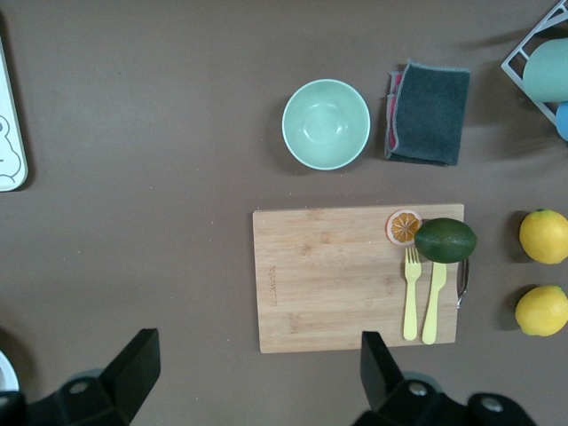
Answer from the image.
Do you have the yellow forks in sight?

Yep

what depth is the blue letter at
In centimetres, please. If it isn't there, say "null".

null

